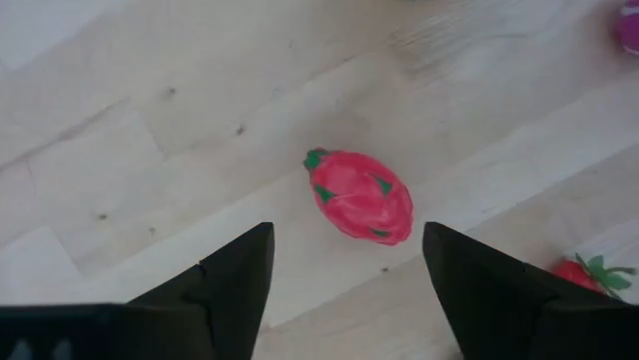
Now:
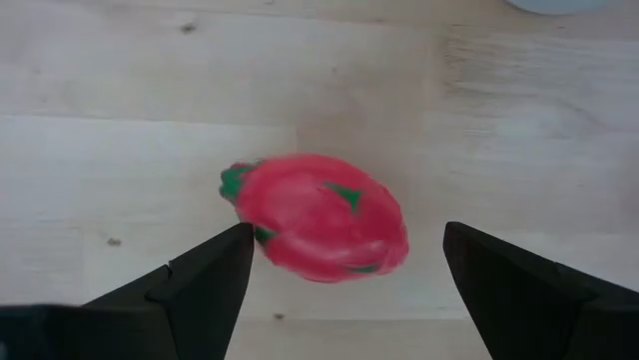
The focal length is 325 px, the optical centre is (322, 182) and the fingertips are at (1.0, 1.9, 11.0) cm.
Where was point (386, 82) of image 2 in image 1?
[372, 90]
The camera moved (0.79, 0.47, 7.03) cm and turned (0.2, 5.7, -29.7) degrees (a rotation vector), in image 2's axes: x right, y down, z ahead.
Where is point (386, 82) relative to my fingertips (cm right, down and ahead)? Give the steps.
Match in image 1: (372, 90)
Lens distortion: small
Without the rotation = (372, 90) rotated by (-0.2, -5.7, 29.7) degrees = (379, 121)
Shift in y = 121 − 82 = 39 px
Pixels from centre = 121 − 182 = -61 px
Depth = (focal length × move down − pixels from centre × move ahead) ÷ shift = (325 × 0.47 − (-61) × 7.03) ÷ 39 = (152.75 − (-428.83)) ÷ 39 = 581.58 ÷ 39 = 14.9 cm
Right of the camera = (x − centre x) × depth ÷ focal length = (386 − 322) × 14.9 ÷ 325 = 2.9 cm
Down from the camera = (y − centre y) × depth ÷ focal length = (82 − 182) × 14.9 ÷ 325 = -4.6 cm
From the fingertips = (right, down, depth) − fingertips = (2.9, -4.6, 14.9) − (1.0, 1.9, 11.0) = (1.9, -6.5, 3.9) cm
Between the fingers? no
